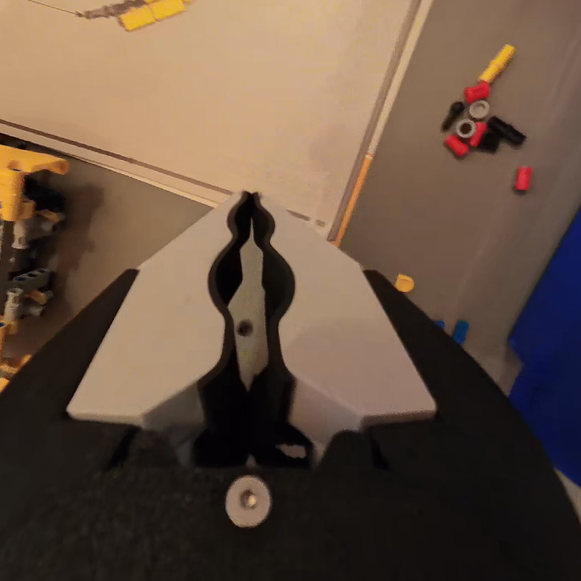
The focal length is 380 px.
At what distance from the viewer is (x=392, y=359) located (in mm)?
78

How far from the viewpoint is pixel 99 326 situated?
79 millimetres

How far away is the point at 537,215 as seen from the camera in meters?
0.180

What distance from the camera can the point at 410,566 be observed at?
0.051 metres

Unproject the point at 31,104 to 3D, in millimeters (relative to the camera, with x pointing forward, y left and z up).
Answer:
(184, 142, 102)

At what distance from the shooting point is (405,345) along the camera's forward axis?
8.1 cm

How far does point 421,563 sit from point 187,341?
0.162ft

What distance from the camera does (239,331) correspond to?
218 mm

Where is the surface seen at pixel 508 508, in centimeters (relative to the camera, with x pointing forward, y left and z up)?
(6.0, -2.9, -2.9)

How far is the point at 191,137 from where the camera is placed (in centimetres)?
18.5

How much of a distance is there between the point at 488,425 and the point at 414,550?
2.6cm

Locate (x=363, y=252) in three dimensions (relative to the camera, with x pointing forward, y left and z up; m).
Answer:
(0.195, -0.035, 0.021)

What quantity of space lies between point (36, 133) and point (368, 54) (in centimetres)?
17.9

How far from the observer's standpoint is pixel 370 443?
0.066 m

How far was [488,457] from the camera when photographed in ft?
0.214

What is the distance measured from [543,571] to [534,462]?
0.015 meters
